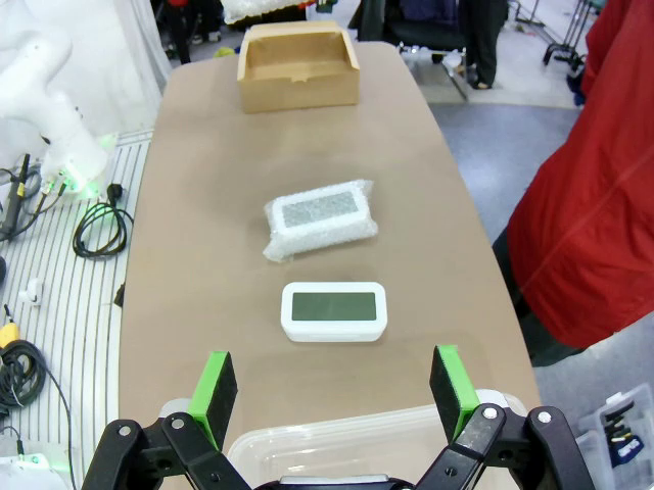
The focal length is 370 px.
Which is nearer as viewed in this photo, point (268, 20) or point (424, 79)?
point (268, 20)

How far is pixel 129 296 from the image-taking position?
0.53 m

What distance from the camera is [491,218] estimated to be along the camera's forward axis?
171.3 cm

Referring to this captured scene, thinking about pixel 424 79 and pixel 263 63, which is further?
pixel 424 79

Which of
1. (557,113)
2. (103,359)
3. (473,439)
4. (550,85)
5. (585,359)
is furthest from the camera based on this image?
(550,85)

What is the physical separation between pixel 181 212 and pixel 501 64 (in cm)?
284.7

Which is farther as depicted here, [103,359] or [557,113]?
[557,113]

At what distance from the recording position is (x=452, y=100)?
85.57 inches

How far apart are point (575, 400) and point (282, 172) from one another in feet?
4.98

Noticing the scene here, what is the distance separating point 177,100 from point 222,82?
11.7 centimetres

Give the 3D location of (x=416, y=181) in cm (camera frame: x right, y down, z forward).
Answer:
(15.8, -12.8, 64.0)

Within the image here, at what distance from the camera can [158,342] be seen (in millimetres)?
496

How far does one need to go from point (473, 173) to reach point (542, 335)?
136.9 centimetres

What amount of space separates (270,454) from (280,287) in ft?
0.78

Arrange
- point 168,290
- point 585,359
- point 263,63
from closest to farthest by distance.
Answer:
point 168,290 → point 263,63 → point 585,359

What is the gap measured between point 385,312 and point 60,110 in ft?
2.60

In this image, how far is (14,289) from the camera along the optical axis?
675 millimetres

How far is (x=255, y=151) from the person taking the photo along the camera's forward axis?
26.77 inches

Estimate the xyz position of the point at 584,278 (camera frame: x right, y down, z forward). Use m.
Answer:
(0.416, 0.040, 0.502)

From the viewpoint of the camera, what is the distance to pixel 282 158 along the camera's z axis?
67.0 centimetres

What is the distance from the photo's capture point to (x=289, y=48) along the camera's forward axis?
79.4cm

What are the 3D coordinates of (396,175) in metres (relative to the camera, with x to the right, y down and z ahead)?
(0.124, -0.140, 0.648)

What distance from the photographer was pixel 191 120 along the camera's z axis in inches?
28.91
